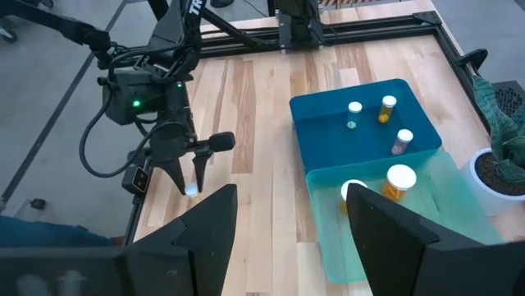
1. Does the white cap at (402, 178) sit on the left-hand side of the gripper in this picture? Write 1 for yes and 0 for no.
0
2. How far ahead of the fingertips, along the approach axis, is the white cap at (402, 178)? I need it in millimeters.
305
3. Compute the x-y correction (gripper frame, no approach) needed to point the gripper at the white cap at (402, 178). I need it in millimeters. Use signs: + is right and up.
(219, -143)
